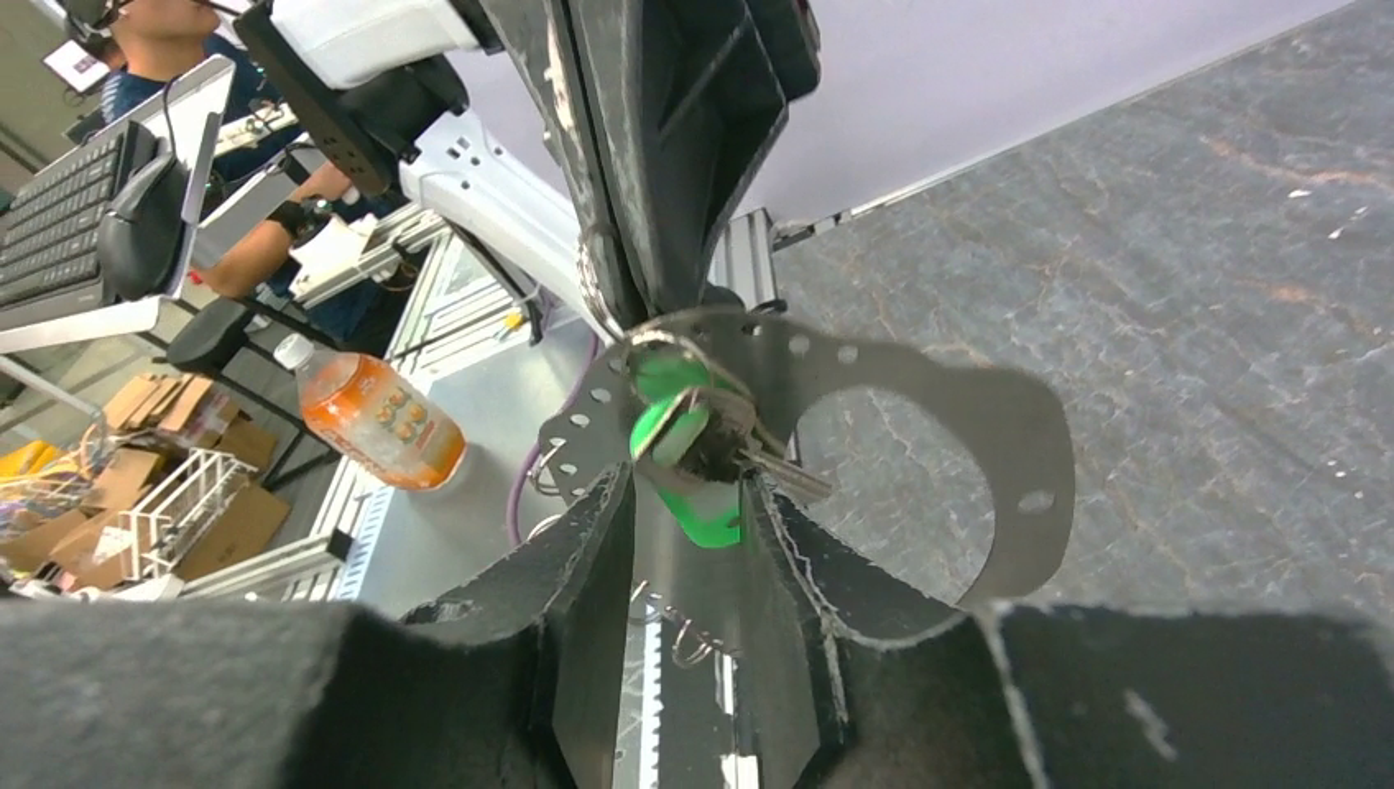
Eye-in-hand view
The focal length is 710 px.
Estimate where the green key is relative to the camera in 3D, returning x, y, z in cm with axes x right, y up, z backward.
(0.2, -2.1, -14.2)
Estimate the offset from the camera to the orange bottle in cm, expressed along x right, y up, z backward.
(-29.8, -2.2, -67.4)
